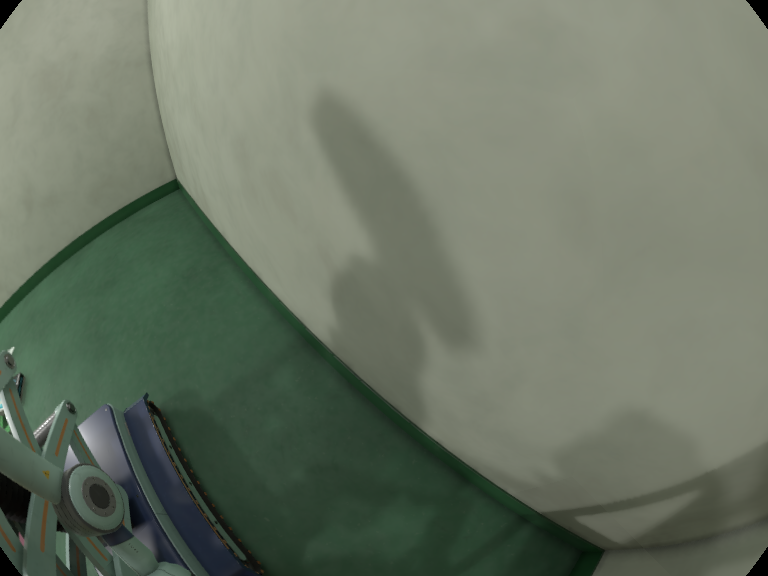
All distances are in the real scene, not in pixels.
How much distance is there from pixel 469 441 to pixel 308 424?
0.473m

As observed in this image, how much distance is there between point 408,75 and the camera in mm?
213

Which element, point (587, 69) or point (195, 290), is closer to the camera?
point (587, 69)

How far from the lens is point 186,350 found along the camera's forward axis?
2.819 ft

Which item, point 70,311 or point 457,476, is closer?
point 457,476

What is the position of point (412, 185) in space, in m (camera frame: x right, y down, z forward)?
(0.031, -0.112, 0.291)

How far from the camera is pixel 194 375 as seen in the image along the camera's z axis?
2.618 feet

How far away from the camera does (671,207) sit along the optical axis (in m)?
0.119

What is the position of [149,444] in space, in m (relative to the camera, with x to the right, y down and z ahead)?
(-0.653, 0.435, 0.492)

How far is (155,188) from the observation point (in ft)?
5.223

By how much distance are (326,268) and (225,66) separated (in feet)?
1.751

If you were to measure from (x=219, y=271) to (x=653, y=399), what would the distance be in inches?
57.22

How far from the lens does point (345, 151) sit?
332 millimetres

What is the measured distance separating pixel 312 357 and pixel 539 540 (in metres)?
0.962

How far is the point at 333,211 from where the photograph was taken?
42.3 centimetres

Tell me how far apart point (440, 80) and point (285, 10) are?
287mm

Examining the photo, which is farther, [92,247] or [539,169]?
[92,247]

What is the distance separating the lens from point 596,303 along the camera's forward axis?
20.5 cm

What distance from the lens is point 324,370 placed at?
2.872 ft

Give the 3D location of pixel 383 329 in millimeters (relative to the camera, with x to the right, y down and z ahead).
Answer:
(-1, 77, 512)

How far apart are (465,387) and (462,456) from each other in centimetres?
31.4

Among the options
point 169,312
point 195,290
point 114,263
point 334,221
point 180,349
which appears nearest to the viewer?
point 334,221

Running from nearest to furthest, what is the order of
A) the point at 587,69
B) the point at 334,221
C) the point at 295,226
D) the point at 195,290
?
the point at 587,69 < the point at 334,221 < the point at 295,226 < the point at 195,290
